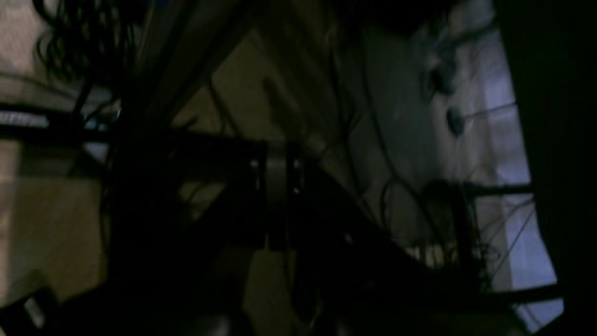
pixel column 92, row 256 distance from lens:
0.509 meters
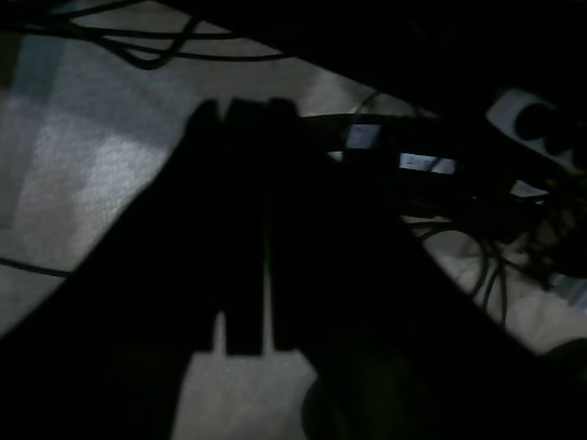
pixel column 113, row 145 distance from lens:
0.580 meters
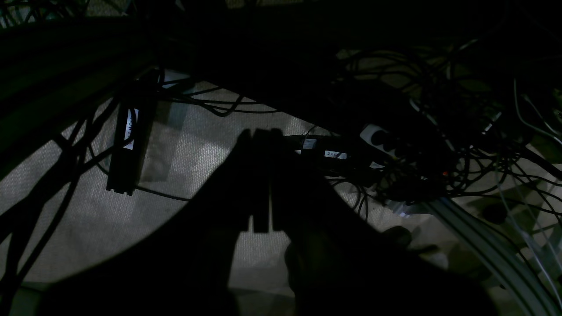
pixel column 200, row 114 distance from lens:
0.549 meters
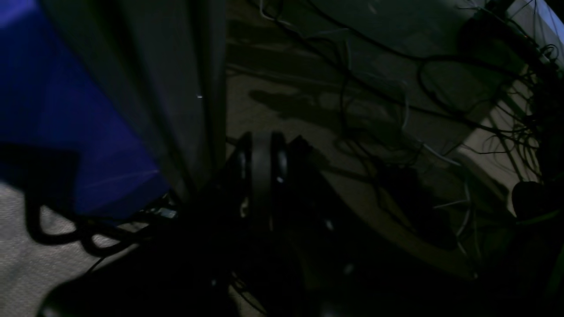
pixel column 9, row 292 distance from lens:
0.437 meters
